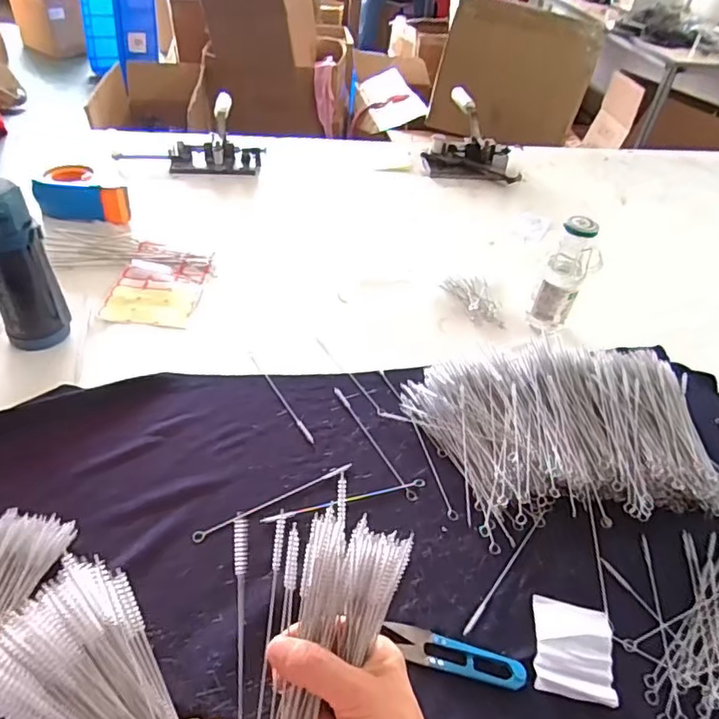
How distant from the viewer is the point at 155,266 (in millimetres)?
788

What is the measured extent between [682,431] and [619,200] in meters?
0.65

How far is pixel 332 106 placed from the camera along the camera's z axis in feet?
6.63

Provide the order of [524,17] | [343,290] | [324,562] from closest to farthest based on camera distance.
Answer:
1. [324,562]
2. [343,290]
3. [524,17]

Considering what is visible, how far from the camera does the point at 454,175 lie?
109.4cm

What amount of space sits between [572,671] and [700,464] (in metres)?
0.25

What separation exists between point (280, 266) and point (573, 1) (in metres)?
2.31

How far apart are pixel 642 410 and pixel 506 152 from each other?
0.70 meters

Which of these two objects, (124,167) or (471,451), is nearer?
(471,451)

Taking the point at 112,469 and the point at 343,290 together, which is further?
the point at 343,290

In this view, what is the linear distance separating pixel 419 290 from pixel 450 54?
1361 mm

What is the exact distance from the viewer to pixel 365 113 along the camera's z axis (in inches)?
80.83

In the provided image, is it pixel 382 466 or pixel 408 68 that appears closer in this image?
pixel 382 466

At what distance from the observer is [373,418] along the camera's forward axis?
63.5 cm

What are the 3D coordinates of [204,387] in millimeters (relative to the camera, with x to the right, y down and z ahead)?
(-177, 32, 633)

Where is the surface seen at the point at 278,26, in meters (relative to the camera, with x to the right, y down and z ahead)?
(-0.268, -1.105, 1.846)

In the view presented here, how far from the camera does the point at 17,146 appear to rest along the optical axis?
208.6 cm

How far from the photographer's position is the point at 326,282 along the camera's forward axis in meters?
0.81

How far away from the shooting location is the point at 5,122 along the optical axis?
2169mm

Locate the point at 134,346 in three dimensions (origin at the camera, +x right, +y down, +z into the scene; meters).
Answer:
(-0.274, -0.016, 0.678)

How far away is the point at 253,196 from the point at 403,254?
323 mm

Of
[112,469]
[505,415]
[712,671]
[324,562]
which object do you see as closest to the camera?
[324,562]

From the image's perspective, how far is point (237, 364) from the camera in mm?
674
